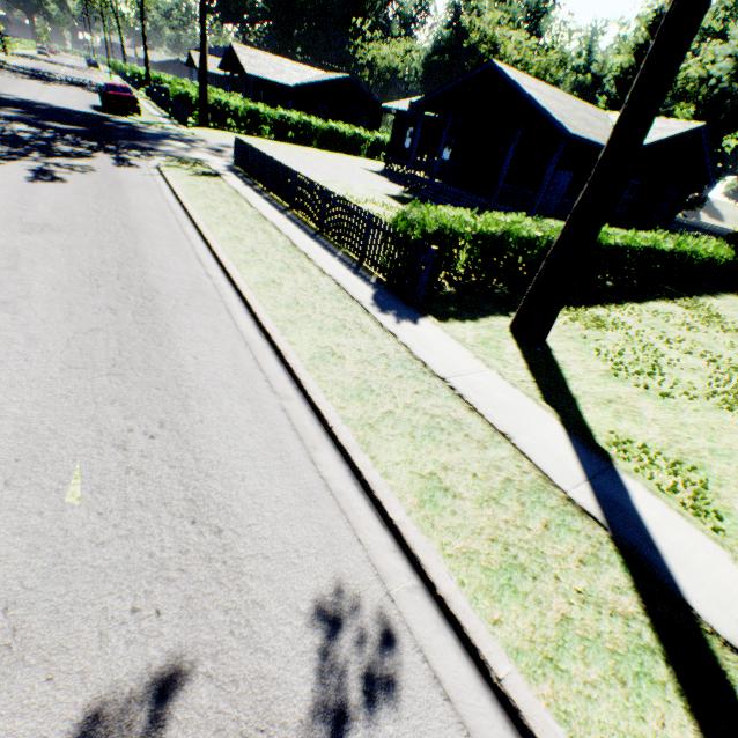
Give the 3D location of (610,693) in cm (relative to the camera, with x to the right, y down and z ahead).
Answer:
(175, 235, 268)

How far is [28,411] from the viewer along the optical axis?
3.74 metres

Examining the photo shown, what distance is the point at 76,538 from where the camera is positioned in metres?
2.87

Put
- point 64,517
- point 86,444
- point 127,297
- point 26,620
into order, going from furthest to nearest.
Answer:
point 127,297, point 86,444, point 64,517, point 26,620

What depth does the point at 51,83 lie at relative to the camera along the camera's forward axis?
32786 mm

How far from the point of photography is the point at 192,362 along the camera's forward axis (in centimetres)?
495

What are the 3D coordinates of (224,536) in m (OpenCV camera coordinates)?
(-1.22, 1.42, 3.14)

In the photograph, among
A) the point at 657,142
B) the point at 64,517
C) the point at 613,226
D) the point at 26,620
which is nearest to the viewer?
the point at 26,620

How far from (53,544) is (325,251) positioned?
27.3ft

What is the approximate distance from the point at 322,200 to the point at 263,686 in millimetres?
11277

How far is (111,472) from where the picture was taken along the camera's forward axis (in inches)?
133

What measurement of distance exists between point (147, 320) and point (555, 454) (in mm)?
6069

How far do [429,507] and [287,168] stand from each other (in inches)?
506

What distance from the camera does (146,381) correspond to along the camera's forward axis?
4469mm

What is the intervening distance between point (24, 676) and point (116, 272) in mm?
6134

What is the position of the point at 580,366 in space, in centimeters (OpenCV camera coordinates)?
(426, -6, 746)

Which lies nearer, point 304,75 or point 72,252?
point 72,252

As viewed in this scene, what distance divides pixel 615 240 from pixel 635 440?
937cm

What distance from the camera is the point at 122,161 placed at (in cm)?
1377

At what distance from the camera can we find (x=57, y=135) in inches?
591

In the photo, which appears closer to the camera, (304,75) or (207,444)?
(207,444)

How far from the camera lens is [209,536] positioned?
311cm
